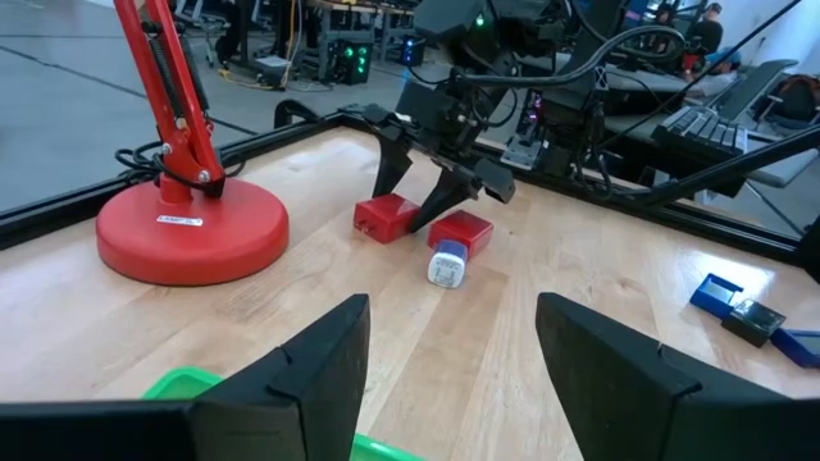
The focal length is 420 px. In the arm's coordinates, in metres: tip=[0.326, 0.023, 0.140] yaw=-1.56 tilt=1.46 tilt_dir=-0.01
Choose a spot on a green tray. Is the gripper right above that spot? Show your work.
Green tray: pixel (186, 382)
Where the gripper would land: below the image
Gap right in the image ≈ -0.089 m
Gap up in the image ≈ 0.038 m
Image right, in the arm's axes = (cos(yaw), sin(yaw)) = (cos(-1.56), sin(-1.56)) = (0.011, -1.000)
Image up, in the arm's axes = (-sin(yaw), cos(yaw)) = (1.000, 0.011)
Move = gap right × image right + gap up × image up = -0.089 × (0.011, -1.000) + 0.038 × (1.000, 0.011) = (0.037, 0.089) m
New position = tip + move = (0.326, 0.023) + (0.037, 0.089) = (0.363, 0.112) m
Length of the move = √(0.037² + 0.089²) = 0.096 m
Lined up (within 0.02 m)? 0.096 ≥ 0.02, so no
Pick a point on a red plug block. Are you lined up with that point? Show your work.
Red plug block: pixel (386, 213)
Where the gripper would land: below the image
Gap right in the image ≈ -0.015 m
Gap up in the image ≈ 0.283 m
Image right, in the arm's axes = (cos(yaw), sin(yaw)) = (cos(-1.56), sin(-1.56)) = (0.011, -1.000)
Image up, in the arm's axes = (-sin(yaw), cos(yaw)) = (1.000, 0.011)
Move = gap right × image right + gap up × image up = -0.015 × (0.011, -1.000) + 0.283 × (1.000, 0.011) = (0.283, 0.018) m
New position = tip + move = (0.326, 0.023) + (0.283, 0.018) = (0.609, 0.041) m
Length of the move = √(0.283² + 0.018²) = 0.284 m
Lined up (within 0.02 m)? 0.284 ≥ 0.02, so no
